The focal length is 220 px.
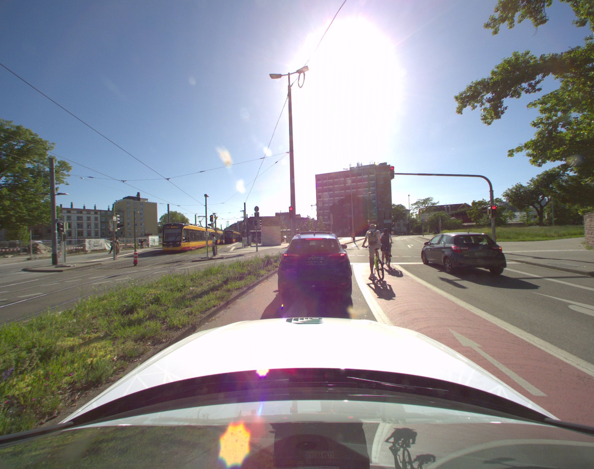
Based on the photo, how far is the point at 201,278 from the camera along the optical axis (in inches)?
289

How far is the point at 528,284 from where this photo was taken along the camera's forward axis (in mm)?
6289

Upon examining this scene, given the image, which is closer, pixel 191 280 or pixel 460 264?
pixel 191 280

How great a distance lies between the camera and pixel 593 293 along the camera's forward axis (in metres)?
5.32

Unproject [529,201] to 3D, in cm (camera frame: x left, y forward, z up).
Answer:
(-4282, 4168, 594)

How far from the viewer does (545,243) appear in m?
17.9

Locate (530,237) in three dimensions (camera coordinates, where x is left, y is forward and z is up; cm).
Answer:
(-2301, 2226, -46)

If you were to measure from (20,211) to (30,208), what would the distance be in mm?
3319

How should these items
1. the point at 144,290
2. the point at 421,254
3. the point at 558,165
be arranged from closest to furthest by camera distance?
the point at 144,290, the point at 421,254, the point at 558,165

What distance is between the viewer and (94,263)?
16174 millimetres

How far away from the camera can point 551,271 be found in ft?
26.7

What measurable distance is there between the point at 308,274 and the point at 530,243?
23311mm

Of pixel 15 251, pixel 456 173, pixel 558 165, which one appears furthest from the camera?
pixel 15 251

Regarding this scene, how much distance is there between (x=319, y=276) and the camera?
16.5 feet

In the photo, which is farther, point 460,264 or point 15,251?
point 15,251

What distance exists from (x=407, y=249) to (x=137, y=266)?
19602 millimetres

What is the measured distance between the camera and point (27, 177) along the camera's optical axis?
33802 mm

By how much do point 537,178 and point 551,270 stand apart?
155 feet

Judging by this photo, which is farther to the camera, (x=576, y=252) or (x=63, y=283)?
(x=576, y=252)

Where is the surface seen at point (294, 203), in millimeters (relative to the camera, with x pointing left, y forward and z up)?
(427, 14508, 1910)

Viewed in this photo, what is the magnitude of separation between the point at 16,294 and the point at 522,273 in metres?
16.8

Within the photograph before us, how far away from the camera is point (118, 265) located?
14.0 metres

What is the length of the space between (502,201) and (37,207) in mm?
117220
